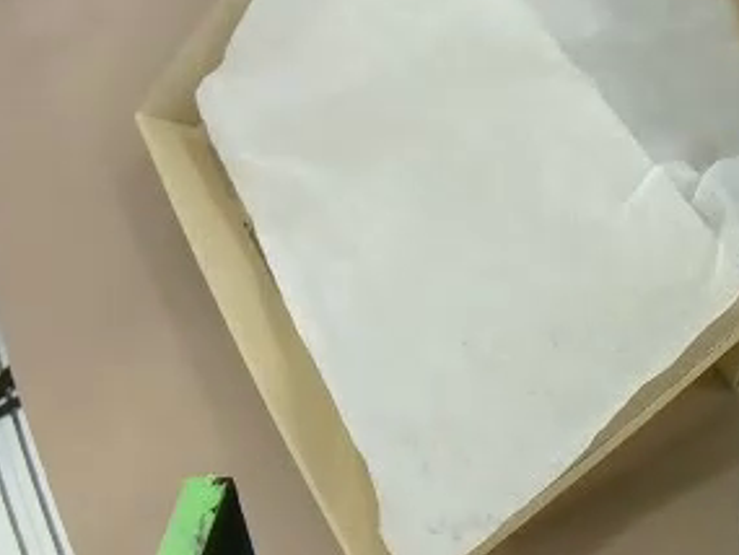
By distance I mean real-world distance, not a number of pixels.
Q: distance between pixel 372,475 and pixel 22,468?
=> 35.7 centimeters
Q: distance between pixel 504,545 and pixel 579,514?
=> 4.0 centimeters
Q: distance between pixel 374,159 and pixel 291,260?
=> 7.9 centimeters
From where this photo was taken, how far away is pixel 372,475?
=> 47.0 centimeters
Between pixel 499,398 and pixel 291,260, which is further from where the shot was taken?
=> Pixel 291,260
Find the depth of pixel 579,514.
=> 44.1 centimeters
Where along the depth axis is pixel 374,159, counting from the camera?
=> 48.5 centimeters
